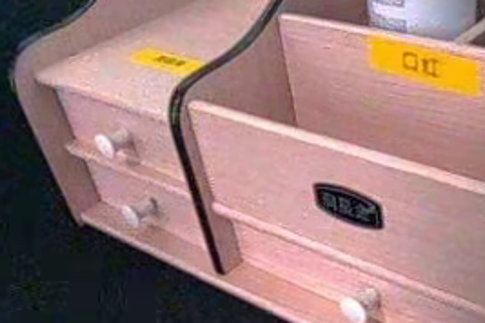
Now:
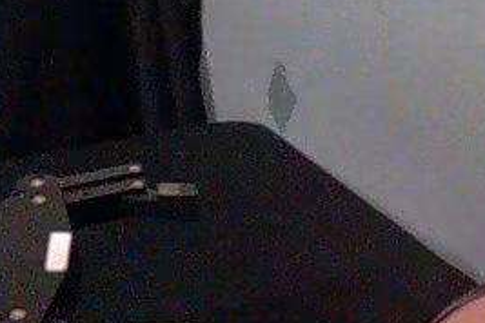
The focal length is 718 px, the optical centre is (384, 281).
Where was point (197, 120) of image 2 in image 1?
out of view
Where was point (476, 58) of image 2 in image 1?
out of view
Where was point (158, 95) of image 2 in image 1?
out of view
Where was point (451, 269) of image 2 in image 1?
hidden
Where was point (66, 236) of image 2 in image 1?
out of view
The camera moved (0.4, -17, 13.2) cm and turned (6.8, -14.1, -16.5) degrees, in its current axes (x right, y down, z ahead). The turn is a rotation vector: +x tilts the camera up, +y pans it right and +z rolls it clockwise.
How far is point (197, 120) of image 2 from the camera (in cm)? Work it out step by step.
In image 1: out of view, so can't triangulate
Estimated depth ≈ 94.5 cm
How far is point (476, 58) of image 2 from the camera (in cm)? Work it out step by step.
In image 1: out of view, so can't triangulate
Estimated depth ≈ 46.7 cm
